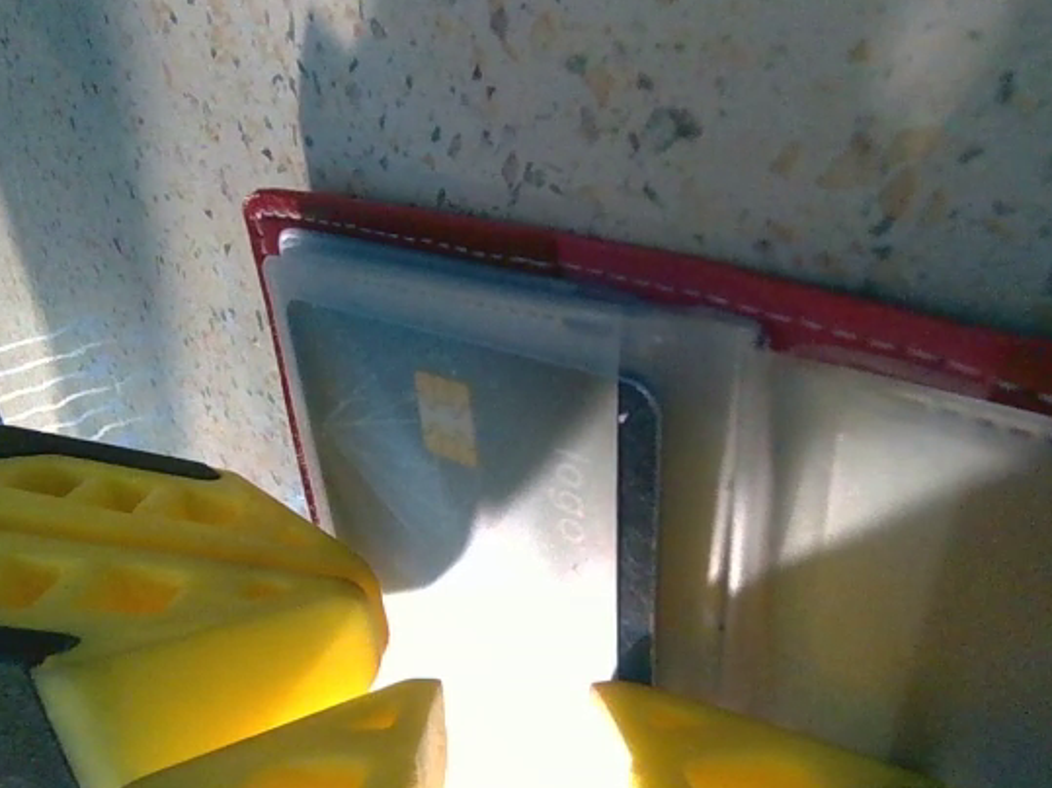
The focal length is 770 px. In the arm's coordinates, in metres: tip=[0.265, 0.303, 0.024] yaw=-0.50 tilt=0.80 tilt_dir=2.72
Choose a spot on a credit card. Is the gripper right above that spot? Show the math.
Credit card: at (469, 465)
Spot straight below the gripper: (574, 674)
Error right in the image ≈ -0.017 m
Error up in the image ≈ 0.026 m
Image right, in the arm's axes = (cos(yaw), sin(yaw)) = (cos(-0.50), sin(-0.50)) = (0.878, -0.479)
Image up, in the arm's axes = (-sin(yaw), cos(yaw)) = (0.479, 0.878)
Move = error right × image right + error up × image up = -0.017 × (0.878, -0.479) + 0.026 × (0.479, 0.878) = (-0.002, 0.031) m
New position = tip + move = (0.265, 0.303) + (-0.002, 0.031) = (0.263, 0.334) m
Distance to move = √((-0.002)² + 0.031²) = 0.031 m
Lined up (within 0.02 m)? 0.031 ≥ 0.02, so no
